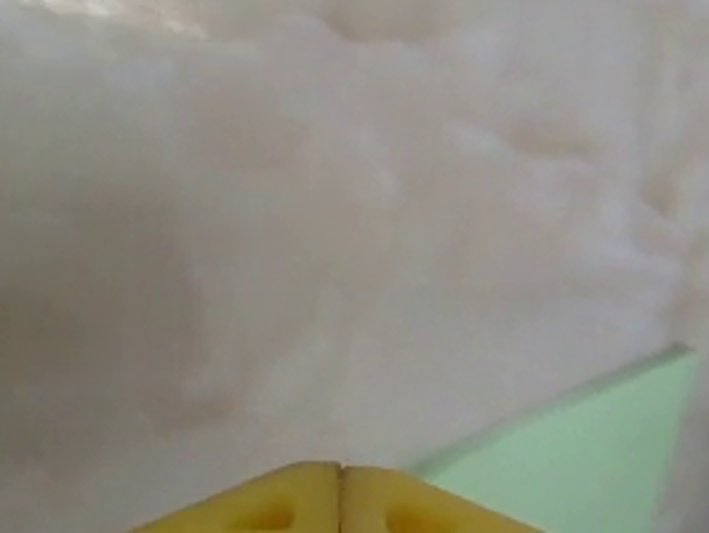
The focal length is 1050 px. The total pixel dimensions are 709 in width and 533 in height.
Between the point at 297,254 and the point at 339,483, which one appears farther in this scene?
the point at 297,254

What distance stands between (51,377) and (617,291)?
97mm

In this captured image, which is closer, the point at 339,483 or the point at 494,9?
the point at 339,483

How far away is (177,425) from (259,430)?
0.013 metres

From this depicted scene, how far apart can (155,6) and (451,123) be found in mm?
45

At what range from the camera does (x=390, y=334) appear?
13.2cm

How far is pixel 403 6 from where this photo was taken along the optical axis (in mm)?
112

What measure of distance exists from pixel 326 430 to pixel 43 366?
42mm

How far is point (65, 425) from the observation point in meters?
0.103

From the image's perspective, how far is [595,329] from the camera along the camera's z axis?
16.8 centimetres

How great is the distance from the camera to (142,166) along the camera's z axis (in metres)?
0.097

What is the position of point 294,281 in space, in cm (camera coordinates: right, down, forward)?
(-0.7, 0.1, 11.7)

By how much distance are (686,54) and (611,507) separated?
8.5cm

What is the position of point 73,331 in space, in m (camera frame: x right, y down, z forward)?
(-0.026, 0.006, 0.100)

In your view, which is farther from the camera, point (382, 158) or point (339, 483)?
point (382, 158)

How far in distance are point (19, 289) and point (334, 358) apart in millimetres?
44

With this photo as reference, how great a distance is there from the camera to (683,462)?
21.1 cm

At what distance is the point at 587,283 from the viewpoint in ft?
0.527

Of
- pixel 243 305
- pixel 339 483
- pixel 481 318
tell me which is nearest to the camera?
pixel 339 483

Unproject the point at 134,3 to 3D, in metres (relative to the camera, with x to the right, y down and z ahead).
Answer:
(-0.019, -0.023, 0.090)

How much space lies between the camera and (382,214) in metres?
0.123

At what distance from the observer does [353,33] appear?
0.109 meters

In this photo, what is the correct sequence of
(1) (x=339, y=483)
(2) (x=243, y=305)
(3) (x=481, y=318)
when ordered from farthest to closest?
(3) (x=481, y=318) → (2) (x=243, y=305) → (1) (x=339, y=483)
